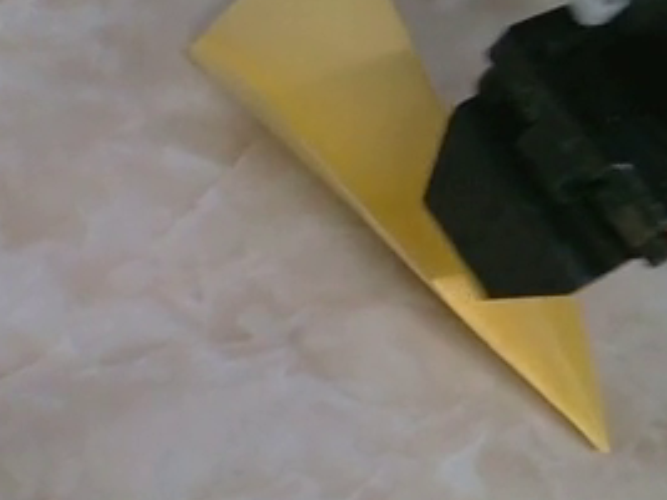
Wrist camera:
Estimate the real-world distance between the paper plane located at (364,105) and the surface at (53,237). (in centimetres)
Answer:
11.9 centimetres.
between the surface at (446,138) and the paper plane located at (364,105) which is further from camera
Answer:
The paper plane located at (364,105).
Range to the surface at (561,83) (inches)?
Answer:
9.8 inches.
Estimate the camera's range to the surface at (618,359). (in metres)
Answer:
0.358 metres.
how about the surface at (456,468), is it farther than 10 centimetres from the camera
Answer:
Yes.
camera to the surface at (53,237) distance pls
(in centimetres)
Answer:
33.0 centimetres.
